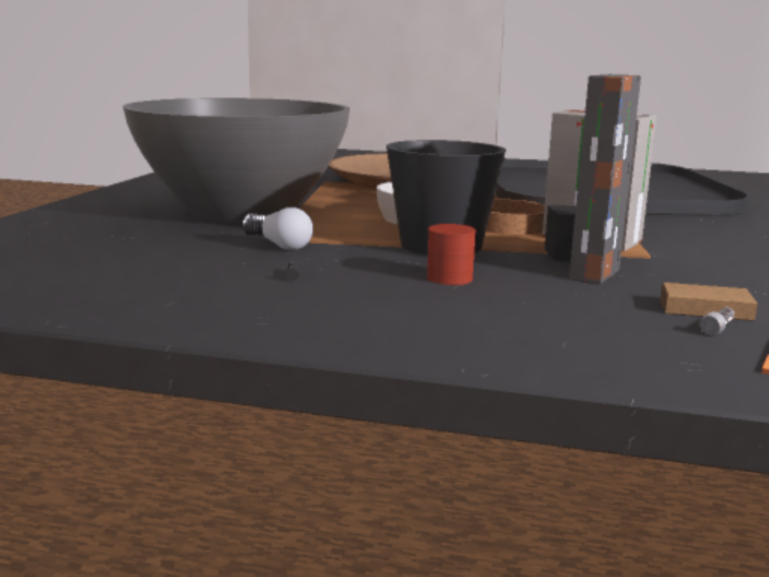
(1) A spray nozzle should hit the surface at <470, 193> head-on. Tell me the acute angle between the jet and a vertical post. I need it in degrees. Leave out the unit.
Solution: 80
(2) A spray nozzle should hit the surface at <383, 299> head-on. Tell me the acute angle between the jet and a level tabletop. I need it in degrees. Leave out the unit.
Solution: 90
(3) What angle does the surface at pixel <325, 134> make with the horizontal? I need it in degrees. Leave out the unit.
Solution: 72
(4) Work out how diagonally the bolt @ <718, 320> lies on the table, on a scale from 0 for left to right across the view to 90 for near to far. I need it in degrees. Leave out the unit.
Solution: 49
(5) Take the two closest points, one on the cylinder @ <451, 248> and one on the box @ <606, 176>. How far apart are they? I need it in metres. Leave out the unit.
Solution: 0.067
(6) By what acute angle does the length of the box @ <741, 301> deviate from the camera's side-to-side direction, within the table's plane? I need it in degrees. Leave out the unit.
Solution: 12
